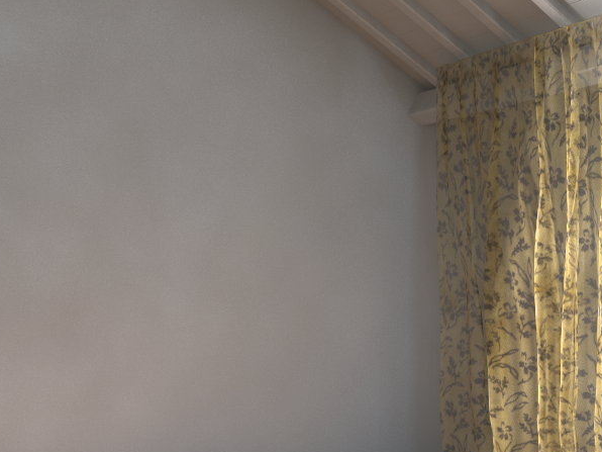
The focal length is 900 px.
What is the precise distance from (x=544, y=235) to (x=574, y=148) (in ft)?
8.19

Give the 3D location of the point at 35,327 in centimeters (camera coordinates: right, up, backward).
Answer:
(-138, -53, -480)

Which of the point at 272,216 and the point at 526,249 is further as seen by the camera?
the point at 526,249

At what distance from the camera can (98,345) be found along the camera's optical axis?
4.95 meters

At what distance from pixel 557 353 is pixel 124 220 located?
1842 centimetres

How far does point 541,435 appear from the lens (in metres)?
21.2

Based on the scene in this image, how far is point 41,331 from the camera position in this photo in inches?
189

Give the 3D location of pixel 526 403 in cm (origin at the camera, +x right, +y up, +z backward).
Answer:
(369, -291, -1452)

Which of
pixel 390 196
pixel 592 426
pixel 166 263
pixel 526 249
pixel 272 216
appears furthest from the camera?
pixel 526 249

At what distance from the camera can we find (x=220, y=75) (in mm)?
5396

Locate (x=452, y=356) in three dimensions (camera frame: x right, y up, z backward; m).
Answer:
(2.71, -2.34, -15.96)

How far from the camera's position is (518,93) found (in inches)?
589

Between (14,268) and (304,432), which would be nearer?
(14,268)

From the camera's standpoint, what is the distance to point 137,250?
509 cm

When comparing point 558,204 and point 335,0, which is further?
point 558,204

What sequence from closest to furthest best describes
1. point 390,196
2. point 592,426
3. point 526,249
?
point 390,196
point 592,426
point 526,249

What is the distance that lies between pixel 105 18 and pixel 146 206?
107 centimetres

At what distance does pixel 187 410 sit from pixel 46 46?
2160 mm

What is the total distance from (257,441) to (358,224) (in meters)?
1.50

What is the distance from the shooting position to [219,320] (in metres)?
5.31

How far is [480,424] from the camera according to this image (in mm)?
15475

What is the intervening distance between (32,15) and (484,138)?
12.3 m

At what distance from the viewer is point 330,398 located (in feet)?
18.6
